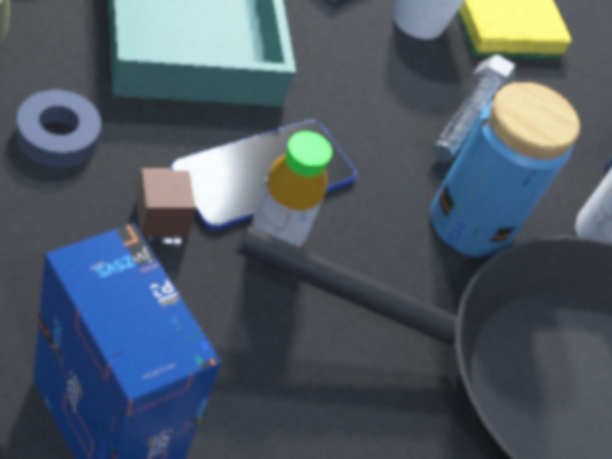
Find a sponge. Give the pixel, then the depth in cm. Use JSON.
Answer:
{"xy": [512, 28], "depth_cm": 103.8}

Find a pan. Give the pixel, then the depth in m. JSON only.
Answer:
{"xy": [587, 374], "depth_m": 0.838}

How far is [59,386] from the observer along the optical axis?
67.3cm

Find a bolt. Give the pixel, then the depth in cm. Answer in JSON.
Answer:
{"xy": [473, 105], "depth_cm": 96.1}

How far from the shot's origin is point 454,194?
0.854 m

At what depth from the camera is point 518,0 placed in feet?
3.495

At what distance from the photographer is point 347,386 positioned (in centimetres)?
78.3

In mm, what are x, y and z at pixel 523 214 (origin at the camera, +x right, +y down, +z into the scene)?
(167, -12, 845)

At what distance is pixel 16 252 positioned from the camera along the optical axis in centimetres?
78.0

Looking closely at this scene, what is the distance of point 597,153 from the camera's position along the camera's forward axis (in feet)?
3.274

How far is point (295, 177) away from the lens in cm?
76.9

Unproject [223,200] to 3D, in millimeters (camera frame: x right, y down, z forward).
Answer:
(-64, -23, 847)

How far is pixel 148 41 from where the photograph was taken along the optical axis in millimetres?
940
